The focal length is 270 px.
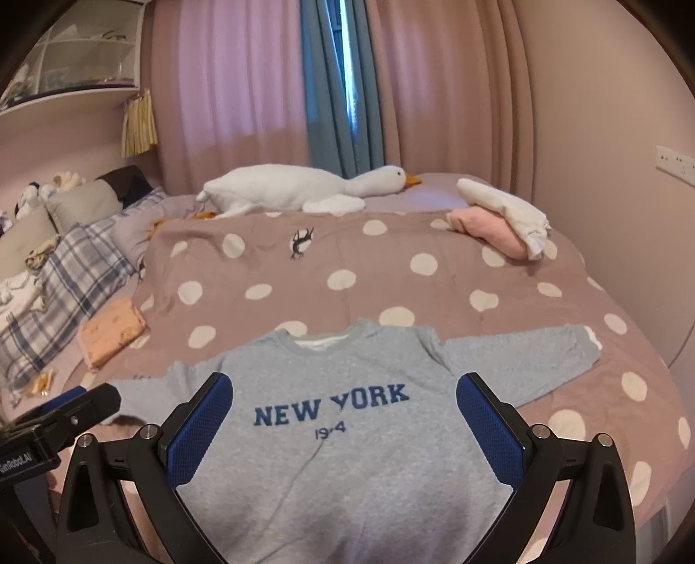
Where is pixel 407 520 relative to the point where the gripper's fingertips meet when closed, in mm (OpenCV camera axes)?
(60, 188, 63)

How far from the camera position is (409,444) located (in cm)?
27.2

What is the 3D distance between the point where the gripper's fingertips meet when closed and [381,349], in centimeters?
29.4

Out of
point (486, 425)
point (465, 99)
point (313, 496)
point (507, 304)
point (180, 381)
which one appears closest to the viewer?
point (486, 425)

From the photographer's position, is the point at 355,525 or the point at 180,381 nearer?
the point at 355,525

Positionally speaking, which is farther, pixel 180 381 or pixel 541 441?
pixel 180 381

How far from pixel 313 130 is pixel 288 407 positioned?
1.22 metres

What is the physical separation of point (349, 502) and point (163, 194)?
1428 mm

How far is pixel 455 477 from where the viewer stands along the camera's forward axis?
0.736 feet

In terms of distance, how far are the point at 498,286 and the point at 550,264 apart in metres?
0.22

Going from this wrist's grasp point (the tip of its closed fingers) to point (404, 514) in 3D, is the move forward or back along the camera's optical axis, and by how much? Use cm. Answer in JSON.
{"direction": "forward", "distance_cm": 7.0}

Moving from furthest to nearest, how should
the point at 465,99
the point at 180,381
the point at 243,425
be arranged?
the point at 465,99, the point at 180,381, the point at 243,425

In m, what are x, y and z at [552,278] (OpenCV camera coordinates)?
(0.505, -0.045, 0.514)

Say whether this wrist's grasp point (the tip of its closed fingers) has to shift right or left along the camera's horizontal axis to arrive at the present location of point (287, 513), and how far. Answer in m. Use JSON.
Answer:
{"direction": "left", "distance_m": 0.064}

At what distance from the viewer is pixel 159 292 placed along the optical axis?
0.58m

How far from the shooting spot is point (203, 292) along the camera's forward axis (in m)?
0.60

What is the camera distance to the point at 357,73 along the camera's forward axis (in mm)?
904

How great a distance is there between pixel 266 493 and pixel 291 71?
1.47m

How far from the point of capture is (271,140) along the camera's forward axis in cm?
113.2

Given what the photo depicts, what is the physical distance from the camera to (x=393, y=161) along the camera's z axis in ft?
3.73

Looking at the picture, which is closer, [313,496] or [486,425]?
[486,425]

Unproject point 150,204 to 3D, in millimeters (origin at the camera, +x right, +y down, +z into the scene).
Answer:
(-864, -406, 890)

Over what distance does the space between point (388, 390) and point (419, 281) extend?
28.4 cm

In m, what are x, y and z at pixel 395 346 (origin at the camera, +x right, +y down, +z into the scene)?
(0.078, 0.080, 0.418)

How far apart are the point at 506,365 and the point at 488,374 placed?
3.6 cm

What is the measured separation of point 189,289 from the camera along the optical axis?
589mm

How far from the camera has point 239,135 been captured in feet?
3.66
